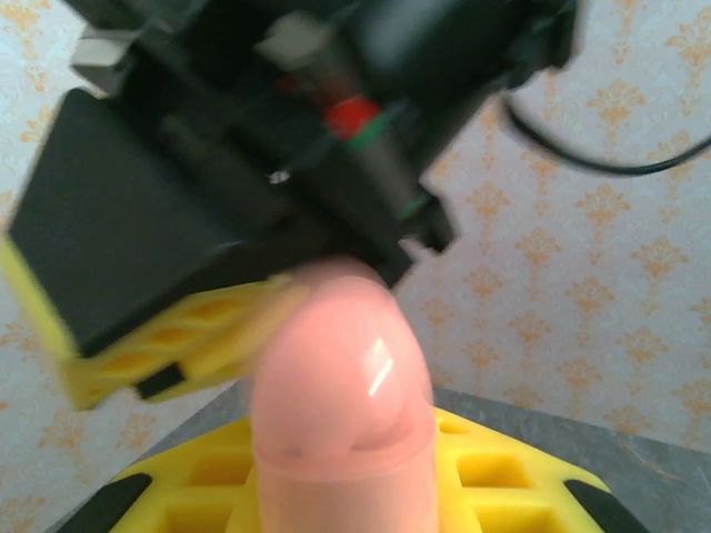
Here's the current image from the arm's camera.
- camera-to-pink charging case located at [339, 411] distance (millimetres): 50
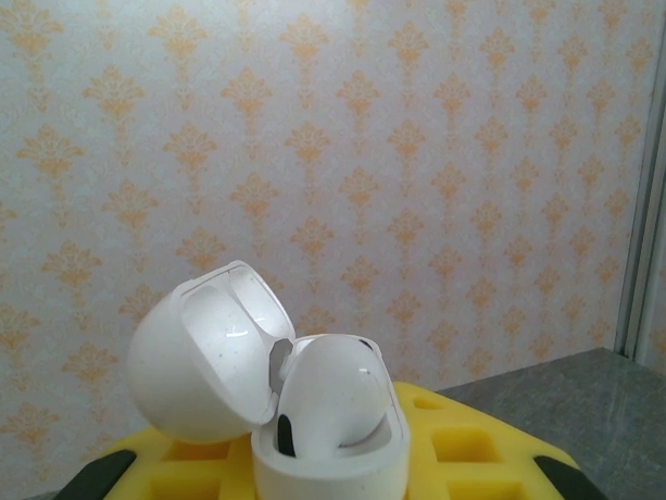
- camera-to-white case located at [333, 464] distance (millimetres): 51
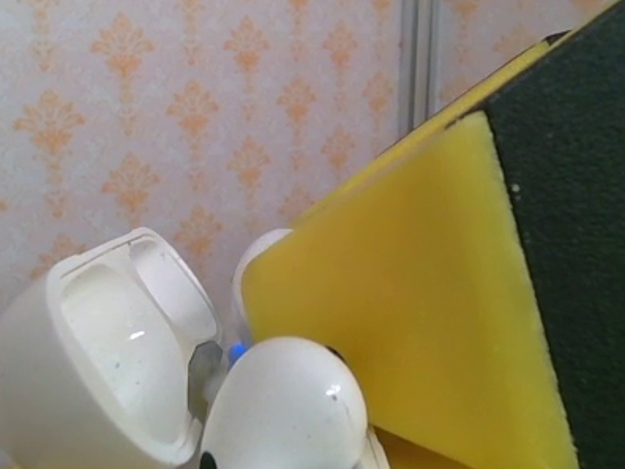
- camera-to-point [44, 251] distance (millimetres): 508
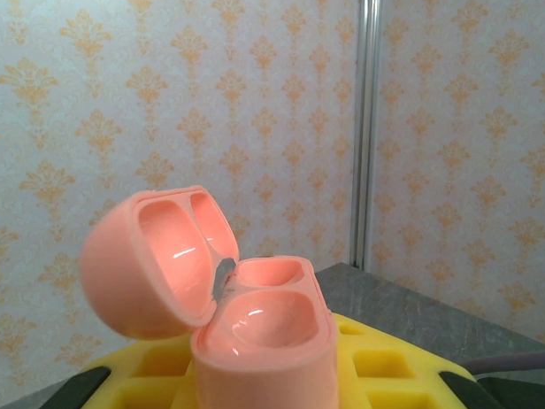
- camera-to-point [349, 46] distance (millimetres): 744
